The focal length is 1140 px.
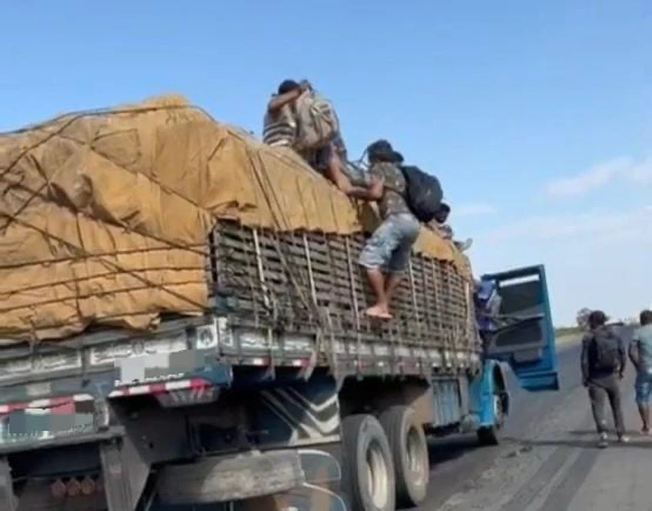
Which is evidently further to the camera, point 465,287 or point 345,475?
point 465,287

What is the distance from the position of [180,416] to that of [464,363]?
694 cm

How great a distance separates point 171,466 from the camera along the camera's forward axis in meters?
7.42

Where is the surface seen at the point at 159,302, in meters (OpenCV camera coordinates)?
(-1.00, 0.28, 6.88)

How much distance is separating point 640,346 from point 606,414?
2.53 m

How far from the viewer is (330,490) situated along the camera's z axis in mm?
8391

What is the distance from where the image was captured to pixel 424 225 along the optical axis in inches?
497

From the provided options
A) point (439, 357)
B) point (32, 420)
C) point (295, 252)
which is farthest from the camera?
point (439, 357)

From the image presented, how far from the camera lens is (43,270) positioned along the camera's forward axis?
728 centimetres

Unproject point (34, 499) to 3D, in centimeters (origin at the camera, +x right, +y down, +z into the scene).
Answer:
(-187, 157, 734)

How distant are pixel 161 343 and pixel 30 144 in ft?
5.38

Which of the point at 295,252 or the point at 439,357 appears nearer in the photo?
the point at 295,252

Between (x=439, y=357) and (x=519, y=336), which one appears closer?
(x=439, y=357)

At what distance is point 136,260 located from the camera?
7094 millimetres

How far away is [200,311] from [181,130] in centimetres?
124

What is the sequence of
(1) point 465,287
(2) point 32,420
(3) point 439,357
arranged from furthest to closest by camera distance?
(1) point 465,287, (3) point 439,357, (2) point 32,420

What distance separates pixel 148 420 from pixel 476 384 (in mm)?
8463

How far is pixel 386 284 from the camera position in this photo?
34.0 ft

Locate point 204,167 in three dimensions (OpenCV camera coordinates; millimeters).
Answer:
(-777, -560, 7285)

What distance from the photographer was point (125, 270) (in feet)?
23.2

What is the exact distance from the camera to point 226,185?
7.33 metres

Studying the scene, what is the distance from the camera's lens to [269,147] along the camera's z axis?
346 inches

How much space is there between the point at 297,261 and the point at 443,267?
5.28m
